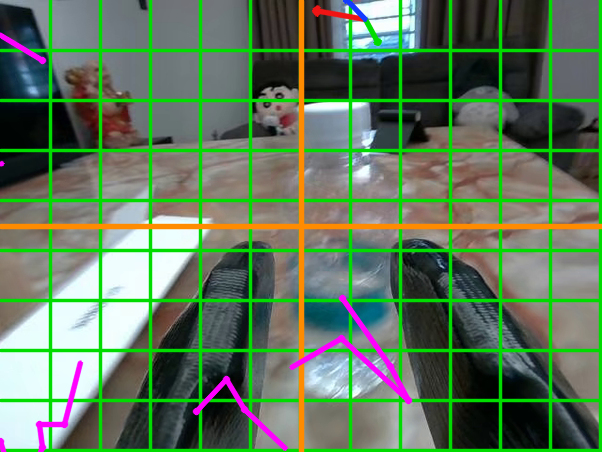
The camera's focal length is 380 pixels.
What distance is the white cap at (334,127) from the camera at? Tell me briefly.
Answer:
Roughly 0.152 meters.
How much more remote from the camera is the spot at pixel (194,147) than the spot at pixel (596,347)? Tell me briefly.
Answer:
Just about 0.656 meters.
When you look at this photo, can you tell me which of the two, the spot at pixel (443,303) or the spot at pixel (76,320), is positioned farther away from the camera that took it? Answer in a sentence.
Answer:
That would be the spot at pixel (76,320).
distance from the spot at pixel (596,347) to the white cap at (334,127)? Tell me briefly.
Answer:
0.191 meters or so.
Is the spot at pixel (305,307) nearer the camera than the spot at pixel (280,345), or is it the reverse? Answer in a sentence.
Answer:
It looks like the spot at pixel (305,307) is nearer.
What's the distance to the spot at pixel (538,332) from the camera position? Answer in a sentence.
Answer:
Its depth is about 0.220 meters.
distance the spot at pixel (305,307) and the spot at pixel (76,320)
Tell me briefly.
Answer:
Around 0.125 meters, point to point.
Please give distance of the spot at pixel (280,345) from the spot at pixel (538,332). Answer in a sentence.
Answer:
That's roughly 0.153 meters.
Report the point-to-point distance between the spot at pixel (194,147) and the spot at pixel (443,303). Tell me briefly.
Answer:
Straight line: 0.859 meters.
